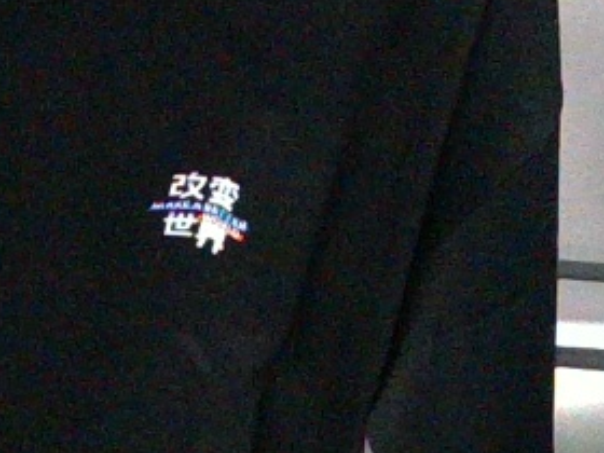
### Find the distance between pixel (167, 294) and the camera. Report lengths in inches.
The camera is 14.0 inches from pixel (167, 294).

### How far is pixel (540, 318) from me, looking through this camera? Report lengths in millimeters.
389 millimeters or so.

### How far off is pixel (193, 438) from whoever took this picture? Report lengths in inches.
Around 15.7 inches.

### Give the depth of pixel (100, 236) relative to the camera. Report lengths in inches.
Estimated at 13.1 inches.

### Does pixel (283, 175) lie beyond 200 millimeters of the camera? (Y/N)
Y

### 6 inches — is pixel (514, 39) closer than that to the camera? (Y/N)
N

